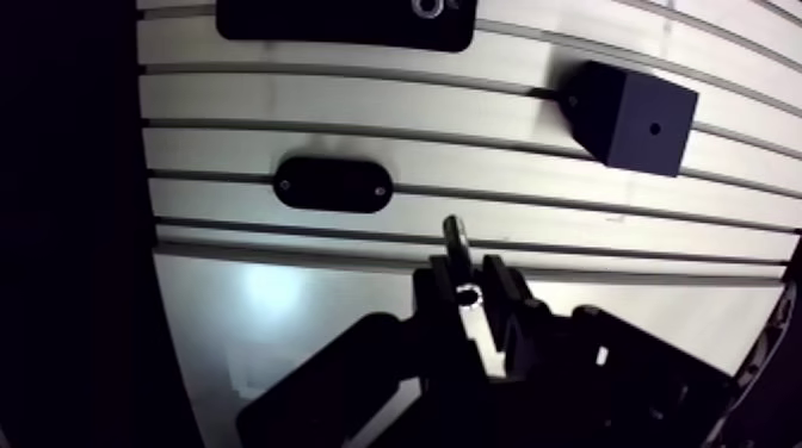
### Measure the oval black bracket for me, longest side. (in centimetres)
10.5

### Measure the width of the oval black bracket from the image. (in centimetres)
4.5

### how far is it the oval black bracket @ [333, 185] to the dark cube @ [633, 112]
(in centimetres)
24.9

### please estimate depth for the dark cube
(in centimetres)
29.8

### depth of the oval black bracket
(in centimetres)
38.5

